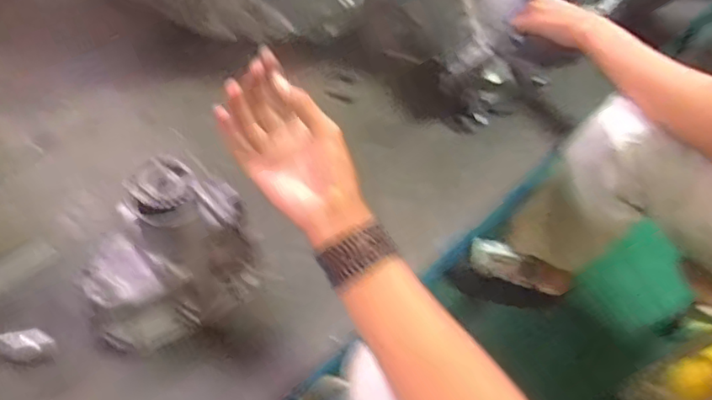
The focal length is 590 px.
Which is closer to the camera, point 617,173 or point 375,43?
point 617,173

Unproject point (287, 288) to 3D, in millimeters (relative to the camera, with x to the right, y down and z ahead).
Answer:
(-74, 95, 629)

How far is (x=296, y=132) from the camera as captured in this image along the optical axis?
0.55 m

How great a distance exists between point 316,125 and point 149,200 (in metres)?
0.17

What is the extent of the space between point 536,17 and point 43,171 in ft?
2.34

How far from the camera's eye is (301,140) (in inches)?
21.27

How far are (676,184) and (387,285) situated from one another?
1.706 ft

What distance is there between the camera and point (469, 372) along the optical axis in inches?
19.17

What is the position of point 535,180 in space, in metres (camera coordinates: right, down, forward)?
(0.270, -0.029, 0.893)

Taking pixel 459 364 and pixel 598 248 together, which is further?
pixel 598 248

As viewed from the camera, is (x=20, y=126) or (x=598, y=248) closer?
(x=20, y=126)

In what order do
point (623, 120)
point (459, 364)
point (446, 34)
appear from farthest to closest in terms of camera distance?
point (446, 34) > point (623, 120) > point (459, 364)

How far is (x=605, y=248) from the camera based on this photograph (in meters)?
0.92

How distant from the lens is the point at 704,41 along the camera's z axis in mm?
1142

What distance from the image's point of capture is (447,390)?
0.48 meters

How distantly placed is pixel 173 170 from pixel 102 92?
47.0 cm

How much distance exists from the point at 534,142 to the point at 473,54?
0.541 feet

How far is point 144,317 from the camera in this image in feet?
1.89

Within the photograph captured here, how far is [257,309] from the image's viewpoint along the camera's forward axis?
62.6 centimetres

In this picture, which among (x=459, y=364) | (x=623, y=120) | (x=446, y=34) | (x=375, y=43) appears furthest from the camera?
(x=375, y=43)

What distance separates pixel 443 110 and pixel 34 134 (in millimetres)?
583

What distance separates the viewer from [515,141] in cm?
87.2

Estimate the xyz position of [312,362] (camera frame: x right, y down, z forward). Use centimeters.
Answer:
(-4.6, 17.0, 61.7)
